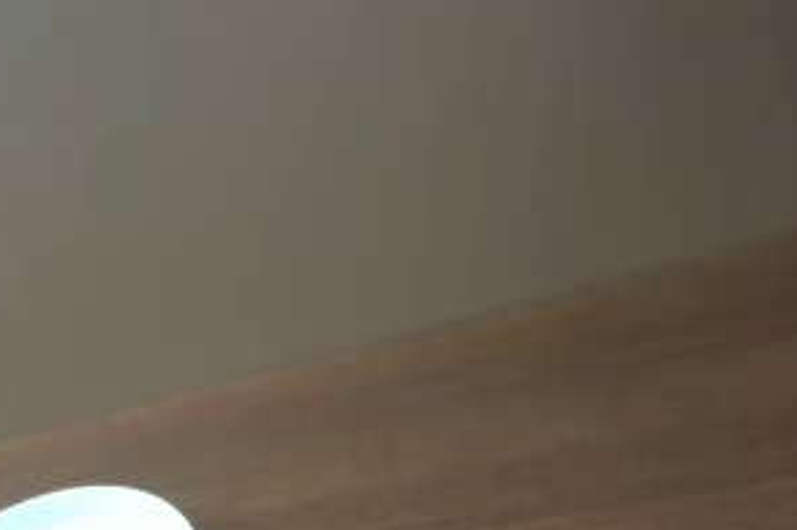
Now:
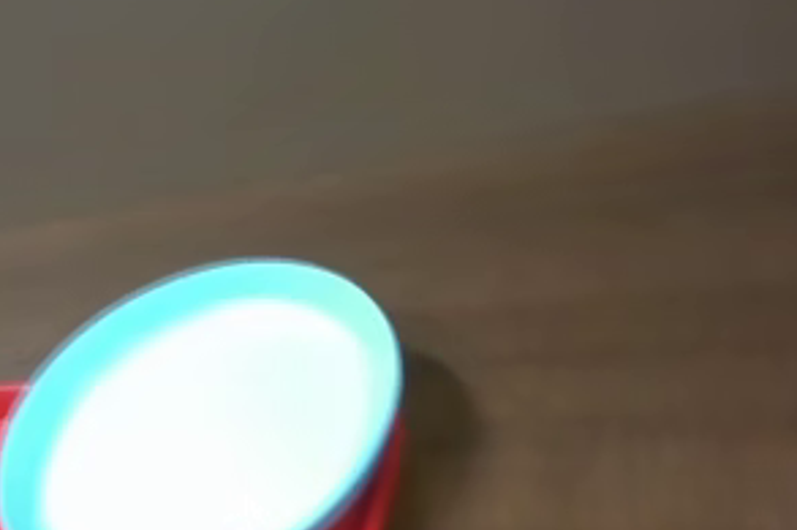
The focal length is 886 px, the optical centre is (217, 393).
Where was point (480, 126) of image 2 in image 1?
[277, 349]
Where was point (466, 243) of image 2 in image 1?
[271, 451]
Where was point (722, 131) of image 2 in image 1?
[473, 338]
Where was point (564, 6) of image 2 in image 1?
[329, 247]
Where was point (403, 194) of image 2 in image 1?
[216, 413]
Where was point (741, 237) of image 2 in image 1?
[494, 424]
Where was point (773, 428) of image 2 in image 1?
out of view
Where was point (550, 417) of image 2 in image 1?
out of view
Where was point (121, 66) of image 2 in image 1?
out of view
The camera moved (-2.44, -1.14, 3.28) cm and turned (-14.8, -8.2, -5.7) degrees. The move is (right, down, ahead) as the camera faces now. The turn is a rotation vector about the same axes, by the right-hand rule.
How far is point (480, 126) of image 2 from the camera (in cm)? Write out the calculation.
Same point in image 1: (277, 349)
Lens distortion: small
Without the rotation = (277, 349) rotated by (14.8, 8.2, 5.7) degrees = (429, 121)
Parallax in x = 429 - 480 = -51 px
Pixels from centre = 429 - 217 = 212 px
Depth = (focal length * move right - pixels from centre * move ahead) / parallax = (886 * (-2.44) - 212 * 3.28) / (-51) = (-2161.84 - 695.36) / (-51) = -2857.2 / (-51) = 56.0 cm
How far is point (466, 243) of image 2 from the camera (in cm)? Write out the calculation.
Same point in image 1: (271, 451)
Lens distortion: small
Without the rotation = (271, 451) rotated by (14.8, 8.2, 5.7) degrees = (408, 231)
Parallax in x = 408 - 466 = -58 px
Pixels from centre = 408 - 217 = 191 px
Depth = (focal length * move right - pixels from centre * move ahead) / parallax = (886 * (-2.44) - 191 * 3.28) / (-58) = (-2161.84 - 626.48) / (-58) = -2788.32 / (-58) = 48.1 cm
